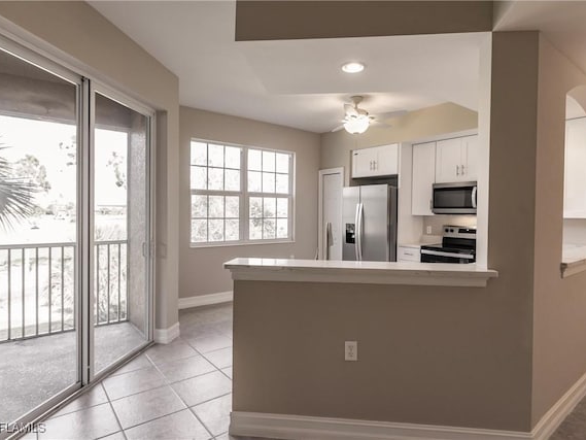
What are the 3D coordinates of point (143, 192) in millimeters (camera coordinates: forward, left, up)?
(3378, 1385, 259)

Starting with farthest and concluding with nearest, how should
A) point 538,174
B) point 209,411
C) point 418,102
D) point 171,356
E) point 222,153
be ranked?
1. point 222,153
2. point 418,102
3. point 171,356
4. point 209,411
5. point 538,174

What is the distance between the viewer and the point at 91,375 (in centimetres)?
267

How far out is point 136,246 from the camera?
10.8 feet

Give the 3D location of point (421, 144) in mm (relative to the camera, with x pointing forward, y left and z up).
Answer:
(4653, -1690, 986)

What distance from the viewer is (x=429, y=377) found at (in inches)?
75.6

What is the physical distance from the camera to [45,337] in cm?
241

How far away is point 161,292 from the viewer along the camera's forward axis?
351 centimetres

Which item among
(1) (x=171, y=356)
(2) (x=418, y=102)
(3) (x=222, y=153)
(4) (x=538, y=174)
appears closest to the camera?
(4) (x=538, y=174)

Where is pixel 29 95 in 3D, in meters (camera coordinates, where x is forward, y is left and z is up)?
(2.17, 1.55, 0.74)

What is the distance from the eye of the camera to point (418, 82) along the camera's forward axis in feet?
8.42

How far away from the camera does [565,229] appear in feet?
12.3

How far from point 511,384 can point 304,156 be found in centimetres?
450

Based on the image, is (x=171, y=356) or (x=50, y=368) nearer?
(x=50, y=368)

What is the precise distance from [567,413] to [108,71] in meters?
3.82

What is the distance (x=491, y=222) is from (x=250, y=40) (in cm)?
164

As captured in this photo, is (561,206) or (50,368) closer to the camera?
(561,206)

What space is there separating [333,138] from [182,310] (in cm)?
340

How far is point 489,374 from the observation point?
1.88 m

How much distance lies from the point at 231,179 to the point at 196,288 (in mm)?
1563

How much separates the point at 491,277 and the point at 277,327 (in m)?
1.19

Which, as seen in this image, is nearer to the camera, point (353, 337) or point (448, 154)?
point (353, 337)

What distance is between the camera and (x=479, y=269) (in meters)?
1.89
